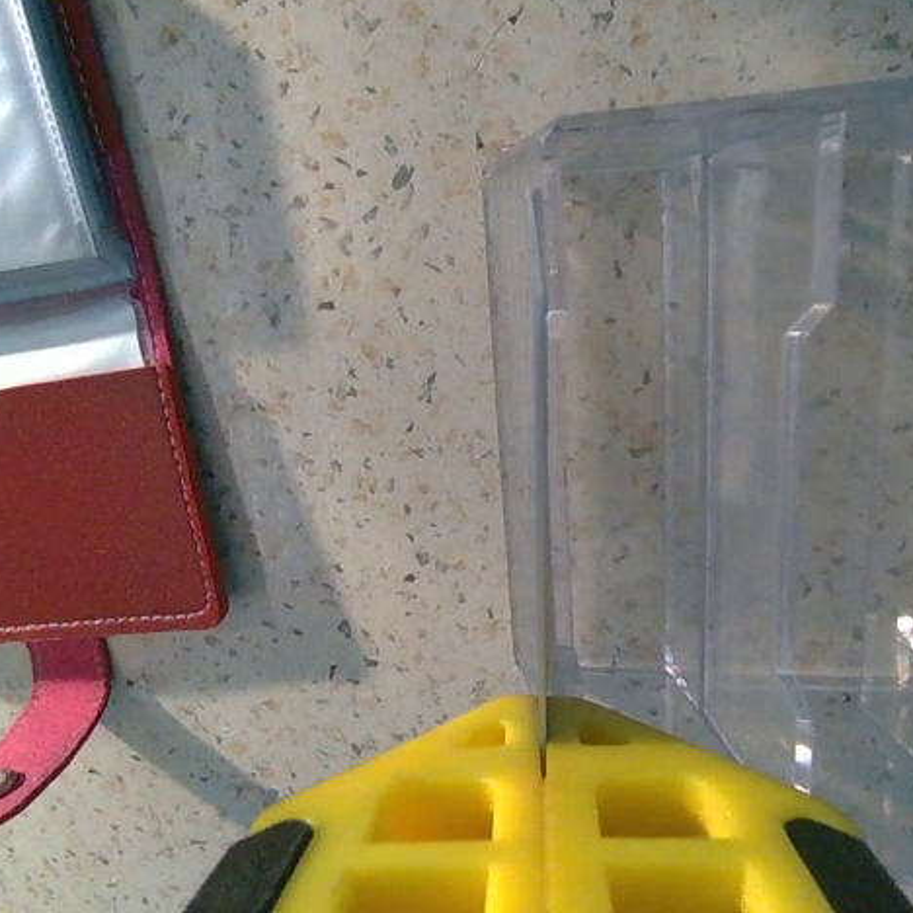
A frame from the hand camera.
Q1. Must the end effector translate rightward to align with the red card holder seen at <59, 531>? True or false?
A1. false

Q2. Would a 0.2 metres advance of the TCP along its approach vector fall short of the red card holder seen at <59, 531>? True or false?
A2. false

